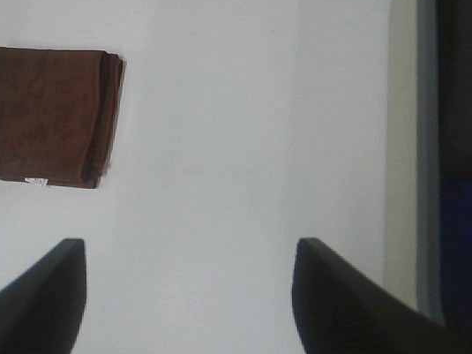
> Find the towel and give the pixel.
x=41, y=117
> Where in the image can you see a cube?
The camera can't see the cube from here.
